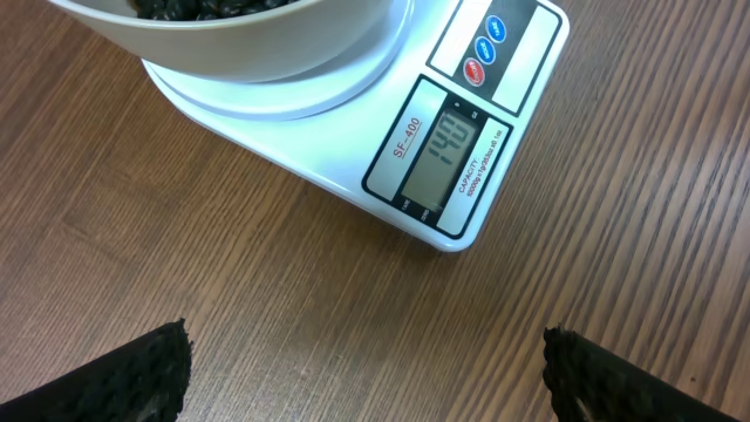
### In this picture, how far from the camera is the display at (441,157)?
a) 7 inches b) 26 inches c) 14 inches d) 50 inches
a

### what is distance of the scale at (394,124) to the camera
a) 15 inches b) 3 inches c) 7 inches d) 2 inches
c

